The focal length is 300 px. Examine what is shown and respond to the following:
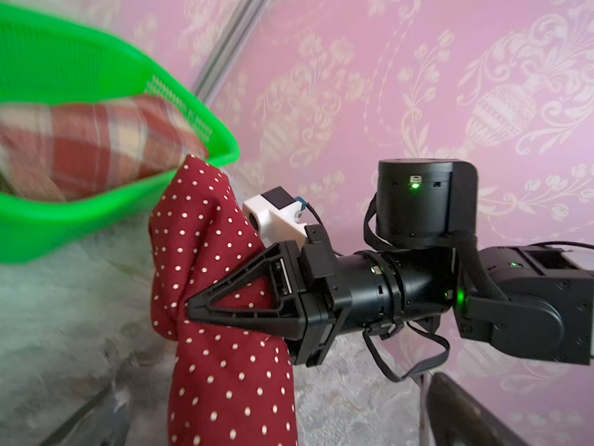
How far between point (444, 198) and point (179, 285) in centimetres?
20.1

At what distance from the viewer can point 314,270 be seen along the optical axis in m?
0.200

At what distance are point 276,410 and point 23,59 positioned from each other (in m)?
0.454

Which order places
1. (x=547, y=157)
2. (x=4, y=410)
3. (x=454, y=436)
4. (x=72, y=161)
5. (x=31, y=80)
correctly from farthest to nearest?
(x=547, y=157)
(x=31, y=80)
(x=72, y=161)
(x=4, y=410)
(x=454, y=436)

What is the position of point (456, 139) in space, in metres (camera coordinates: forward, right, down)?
(0.542, 0.277, -0.138)

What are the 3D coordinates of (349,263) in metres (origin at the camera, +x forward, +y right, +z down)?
(0.233, 0.039, 0.028)

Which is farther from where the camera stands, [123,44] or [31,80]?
[123,44]

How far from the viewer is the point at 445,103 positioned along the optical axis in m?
0.538

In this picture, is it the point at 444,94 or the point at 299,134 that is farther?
the point at 299,134

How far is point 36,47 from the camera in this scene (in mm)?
346

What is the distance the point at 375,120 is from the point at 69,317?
542 mm

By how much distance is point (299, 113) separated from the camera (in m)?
0.626

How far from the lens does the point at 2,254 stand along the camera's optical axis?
0.226 m

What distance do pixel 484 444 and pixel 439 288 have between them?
18.5 centimetres

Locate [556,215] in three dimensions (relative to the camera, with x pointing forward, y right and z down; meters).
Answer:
(0.512, 0.417, -0.012)

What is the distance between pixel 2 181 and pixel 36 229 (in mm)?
58

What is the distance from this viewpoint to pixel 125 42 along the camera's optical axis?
46.3 centimetres

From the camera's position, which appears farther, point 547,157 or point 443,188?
point 547,157

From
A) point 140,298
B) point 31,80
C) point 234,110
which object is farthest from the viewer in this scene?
point 234,110

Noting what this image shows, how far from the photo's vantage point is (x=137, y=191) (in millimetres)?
265

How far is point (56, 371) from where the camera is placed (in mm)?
217

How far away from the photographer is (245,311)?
0.656ft

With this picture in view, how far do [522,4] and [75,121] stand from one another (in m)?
0.637
